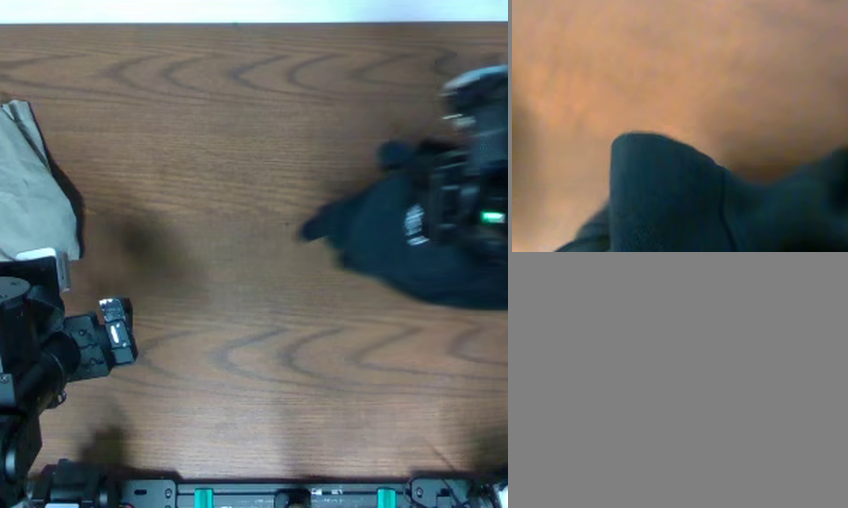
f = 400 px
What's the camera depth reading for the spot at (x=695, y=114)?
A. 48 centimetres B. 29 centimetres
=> A.
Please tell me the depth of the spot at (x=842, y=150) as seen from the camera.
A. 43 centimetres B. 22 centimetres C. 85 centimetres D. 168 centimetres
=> A.
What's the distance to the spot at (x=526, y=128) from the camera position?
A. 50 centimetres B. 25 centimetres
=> A.
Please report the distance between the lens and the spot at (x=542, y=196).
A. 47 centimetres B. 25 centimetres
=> A.
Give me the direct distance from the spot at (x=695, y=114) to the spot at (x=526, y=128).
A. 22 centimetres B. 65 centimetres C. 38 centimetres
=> A.
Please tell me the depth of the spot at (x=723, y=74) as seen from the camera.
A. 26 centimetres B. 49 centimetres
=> B.
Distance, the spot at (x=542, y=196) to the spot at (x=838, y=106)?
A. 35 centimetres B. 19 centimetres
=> A.
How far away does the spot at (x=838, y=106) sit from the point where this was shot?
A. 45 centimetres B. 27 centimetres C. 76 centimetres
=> A.
